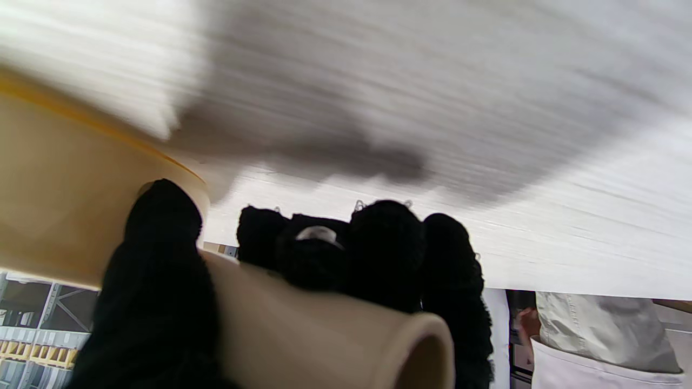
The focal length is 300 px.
> Can you tell how far the spot at (572, 198) is from the camera?
A. 9.9 centimetres
B. 5.8 centimetres
A.
> From the camera, how far is the spot at (75, 55)?
A. 6.6 centimetres
B. 15.1 centimetres
C. 10.0 centimetres
A.
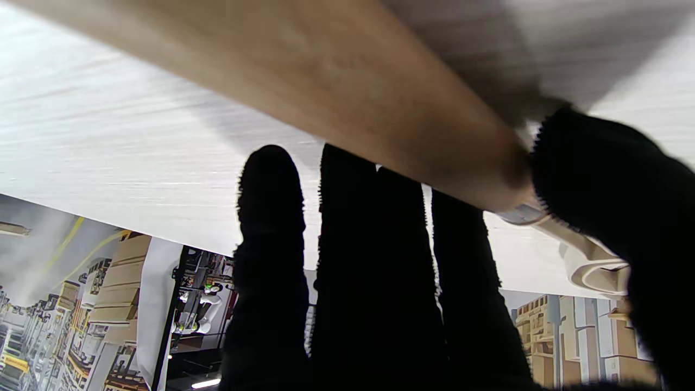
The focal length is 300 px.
> Can you tell how far the spot at (205, 102) is from the camera?
A. 9.7 centimetres
B. 2.1 centimetres
C. 1.0 centimetres
D. 4.5 centimetres
A.
> From the camera, how far is the spot at (630, 88)?
A. 25.7 centimetres
B. 7.4 centimetres
C. 13.8 centimetres
B.
